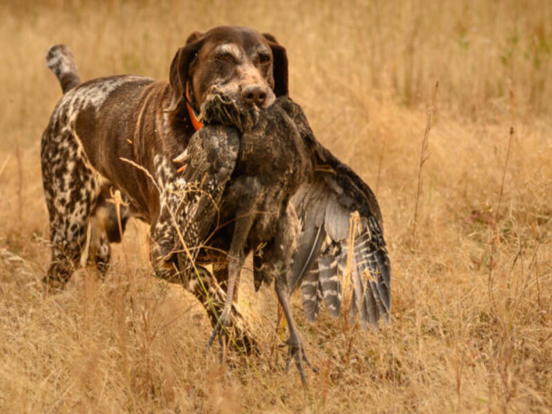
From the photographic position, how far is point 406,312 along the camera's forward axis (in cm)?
666

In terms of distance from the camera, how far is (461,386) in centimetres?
507

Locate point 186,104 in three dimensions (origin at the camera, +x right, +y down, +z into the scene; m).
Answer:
(-0.38, -0.43, 6.76)

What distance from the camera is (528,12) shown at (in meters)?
13.8

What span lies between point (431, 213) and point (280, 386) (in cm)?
321

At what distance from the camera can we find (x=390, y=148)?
395 inches

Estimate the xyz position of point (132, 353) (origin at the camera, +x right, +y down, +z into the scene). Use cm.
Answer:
(-53, 54, 595)

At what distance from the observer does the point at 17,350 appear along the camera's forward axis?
5.89 m

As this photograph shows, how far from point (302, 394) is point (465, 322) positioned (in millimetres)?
1165

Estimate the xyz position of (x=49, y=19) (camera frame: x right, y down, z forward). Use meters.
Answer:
(-2.48, -2.05, 17.60)

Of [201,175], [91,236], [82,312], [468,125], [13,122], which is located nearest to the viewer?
[201,175]

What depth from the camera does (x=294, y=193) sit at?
5.03 meters

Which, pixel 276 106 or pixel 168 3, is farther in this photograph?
pixel 168 3

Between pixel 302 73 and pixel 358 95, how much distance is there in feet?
4.10

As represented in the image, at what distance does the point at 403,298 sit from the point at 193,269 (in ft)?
4.00

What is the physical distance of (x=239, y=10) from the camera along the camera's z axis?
601 inches

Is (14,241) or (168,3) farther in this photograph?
(168,3)

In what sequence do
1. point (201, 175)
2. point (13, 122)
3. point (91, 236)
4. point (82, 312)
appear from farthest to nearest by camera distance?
point (13, 122) > point (91, 236) > point (82, 312) > point (201, 175)

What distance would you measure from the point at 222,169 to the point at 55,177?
3989 mm

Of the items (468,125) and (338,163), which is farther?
(468,125)

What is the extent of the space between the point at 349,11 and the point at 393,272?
756 cm

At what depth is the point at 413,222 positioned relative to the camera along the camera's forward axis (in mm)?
8096

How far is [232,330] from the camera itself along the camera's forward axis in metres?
5.66
